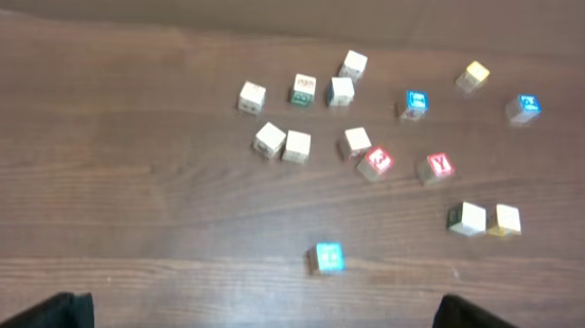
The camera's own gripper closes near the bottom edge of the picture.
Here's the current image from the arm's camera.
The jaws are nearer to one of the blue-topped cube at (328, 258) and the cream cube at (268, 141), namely the blue-topped cube.
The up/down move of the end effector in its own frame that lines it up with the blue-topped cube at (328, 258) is 6.9 inches down.
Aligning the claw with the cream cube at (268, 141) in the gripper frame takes 0.9 inches to the right and 2.7 inches down.
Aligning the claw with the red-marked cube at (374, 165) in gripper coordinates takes 6.5 inches to the right and 3.9 inches down.
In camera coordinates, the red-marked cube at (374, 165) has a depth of 18.1 inches.
